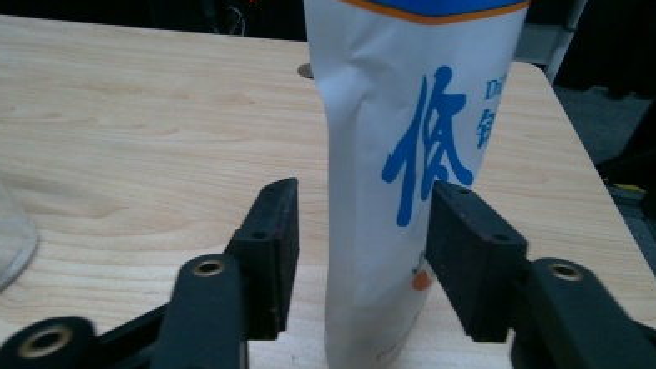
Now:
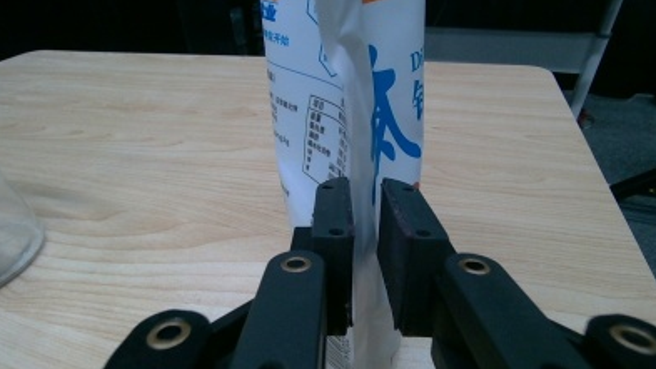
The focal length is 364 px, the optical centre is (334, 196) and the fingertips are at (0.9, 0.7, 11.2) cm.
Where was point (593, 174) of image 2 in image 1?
[591, 176]
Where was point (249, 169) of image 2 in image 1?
[255, 163]
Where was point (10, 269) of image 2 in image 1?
[4, 274]
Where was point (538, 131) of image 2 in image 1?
[536, 130]
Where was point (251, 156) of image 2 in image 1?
[254, 148]
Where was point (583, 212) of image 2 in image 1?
[586, 214]
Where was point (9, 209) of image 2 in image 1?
out of view
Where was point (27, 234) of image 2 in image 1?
[17, 233]
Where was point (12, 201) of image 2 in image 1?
out of view
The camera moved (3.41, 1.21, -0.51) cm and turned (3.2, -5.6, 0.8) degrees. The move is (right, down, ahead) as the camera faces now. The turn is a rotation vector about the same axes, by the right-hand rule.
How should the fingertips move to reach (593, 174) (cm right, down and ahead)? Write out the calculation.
Match in image 1: (591, 176)
Lens distortion: small
Without the rotation = (591, 176) rotated by (-3.2, 5.6, -0.8) degrees = (648, 191)
Disparity in x = 648 − 593 = 55 px
Pixels from centre = 648 − 334 = 314 px
Depth = (focal length × move right − pixels from centre × move ahead) ÷ disparity = (364 × 3.41 − 314 × (-0.51)) ÷ 55 = (1241.24 − (-160.14)) ÷ 55 = 1401.38 ÷ 55 = 25.5 cm
Right of the camera ≈ 18.3 cm
Down from the camera ≈ -1.6 cm
From the fingertips = (right, down, depth) − fingertips = (18.3, -1.6, 25.5) − (0.9, 0.7, 11.2) = (17.4, -2.3, 14.3) cm
Between the fingers? no
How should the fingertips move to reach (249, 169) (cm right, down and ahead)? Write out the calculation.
Match in image 1: (255, 163)
Lens distortion: small
Without the rotation = (255, 163) rotated by (-3.2, 5.6, -0.8) degrees = (292, 185)
Disparity in x = 292 − 249 = 43 px
Pixels from centre = 292 − 334 = -42 px
Depth = (focal length × move right − pixels from centre × move ahead) ÷ disparity = (364 × 3.41 − (-42) × (-0.51)) ÷ 43 = (1241.24 − 21.42) ÷ 43 = 1219.82 ÷ 43 = 28.4 cm
Right of the camera = (x − centre x) × depth ÷ focal length = (249 − 334) × 28.4 ÷ 364 = -6.6 cm
Down from the camera = (y − centre y) × depth ÷ focal length = (169 − 196) × 28.4 ÷ 364 = -2.1 cm
From the fingertips = (right, down, depth) − fingertips = (-6.6, -2.1, 28.4) − (0.9, 0.7, 11.2) = (-7.5, -2.8, 17.2) cm
Between the fingers? no
